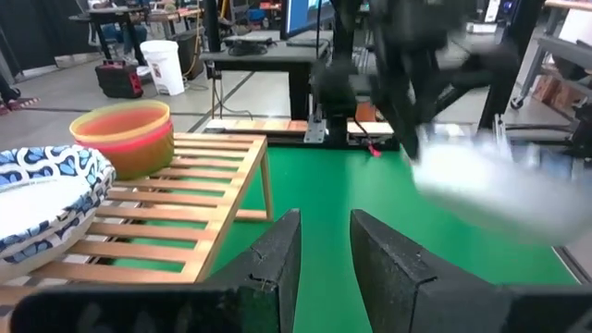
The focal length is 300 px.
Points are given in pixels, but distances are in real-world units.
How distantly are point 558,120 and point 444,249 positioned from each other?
3309mm

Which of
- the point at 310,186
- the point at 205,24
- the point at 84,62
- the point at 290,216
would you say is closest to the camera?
the point at 290,216

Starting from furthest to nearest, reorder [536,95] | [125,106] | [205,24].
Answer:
[536,95] → [205,24] → [125,106]

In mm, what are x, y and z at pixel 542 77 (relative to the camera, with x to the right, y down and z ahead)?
(2426, -919, 2949)

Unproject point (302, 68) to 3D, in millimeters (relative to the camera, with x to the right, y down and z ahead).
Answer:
(12, -372, 1107)

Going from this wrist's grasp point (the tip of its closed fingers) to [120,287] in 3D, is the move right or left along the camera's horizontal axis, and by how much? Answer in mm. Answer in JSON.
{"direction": "left", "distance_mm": 31}

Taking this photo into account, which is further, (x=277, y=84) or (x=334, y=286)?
(x=277, y=84)

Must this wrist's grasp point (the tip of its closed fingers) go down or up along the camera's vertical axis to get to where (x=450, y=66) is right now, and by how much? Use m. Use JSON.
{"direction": "up", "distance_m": 0.114}

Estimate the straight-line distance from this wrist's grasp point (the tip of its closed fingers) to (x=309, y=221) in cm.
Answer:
45.1

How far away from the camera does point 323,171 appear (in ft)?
2.28

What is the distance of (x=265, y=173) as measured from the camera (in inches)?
19.88

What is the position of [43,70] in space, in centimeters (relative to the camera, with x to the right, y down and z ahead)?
(-372.1, -144.0, 431.6)

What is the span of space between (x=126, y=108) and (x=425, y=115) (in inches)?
15.49

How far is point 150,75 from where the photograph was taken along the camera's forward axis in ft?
12.49

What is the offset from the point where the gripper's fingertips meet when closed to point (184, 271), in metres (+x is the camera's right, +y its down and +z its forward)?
(-0.109, 0.069, 0.149)

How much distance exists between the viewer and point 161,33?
172.71 inches

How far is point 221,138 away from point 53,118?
3.62 metres

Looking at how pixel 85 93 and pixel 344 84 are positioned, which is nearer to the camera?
pixel 344 84

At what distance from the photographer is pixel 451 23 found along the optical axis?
8.95 inches

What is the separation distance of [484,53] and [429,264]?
0.28 m

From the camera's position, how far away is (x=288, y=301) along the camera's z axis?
0.242ft

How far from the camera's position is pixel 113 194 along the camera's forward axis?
13.89 inches

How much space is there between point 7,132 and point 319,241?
3691 mm

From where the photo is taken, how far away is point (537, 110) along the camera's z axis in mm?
3043

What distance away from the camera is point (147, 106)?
0.43m

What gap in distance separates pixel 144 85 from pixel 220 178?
13.801ft

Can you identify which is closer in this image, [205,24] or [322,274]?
[322,274]
